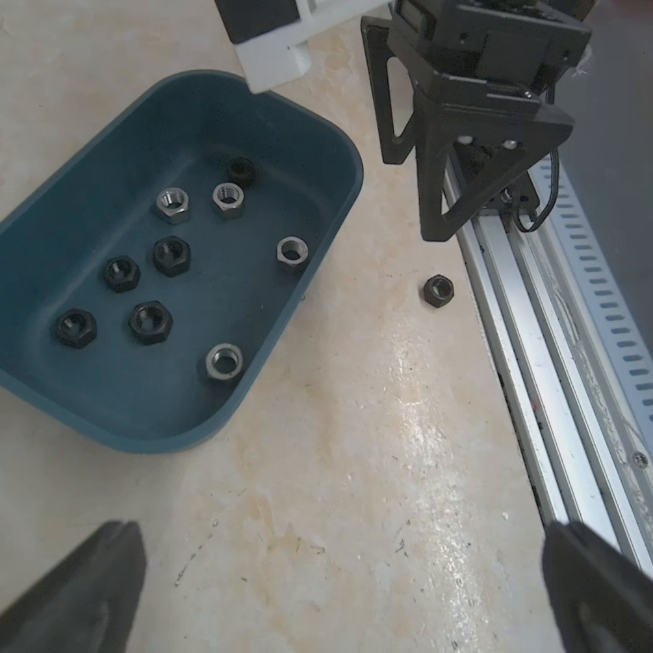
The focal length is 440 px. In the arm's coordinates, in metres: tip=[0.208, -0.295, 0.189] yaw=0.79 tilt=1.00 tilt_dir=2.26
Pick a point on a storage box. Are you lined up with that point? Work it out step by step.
Storage box: pixel (125, 400)
Spot straight below the gripper: (286, 548)
Offset right in the picture ~ -0.101 m
Offset up in the picture ~ 0.074 m
Picture right, in the arm's axes = (cos(yaw), sin(yaw)) = (cos(0.79), sin(0.79)) = (0.704, 0.710)
Picture up, in the arm's axes = (-sin(yaw), cos(yaw)) = (-0.710, 0.704)
Move = offset right * picture right + offset up * picture up = -0.101 * (0.704, 0.710) + 0.074 * (-0.710, 0.704) = (-0.124, -0.020) m
Target = tip + move = (0.208, -0.295) + (-0.124, -0.020) = (0.084, -0.315) m
Distance to move = sqrt((-0.124)**2 + (-0.020)**2) = 0.126 m
Lined up (within 0.02 m)? 0.126 >= 0.02, so no
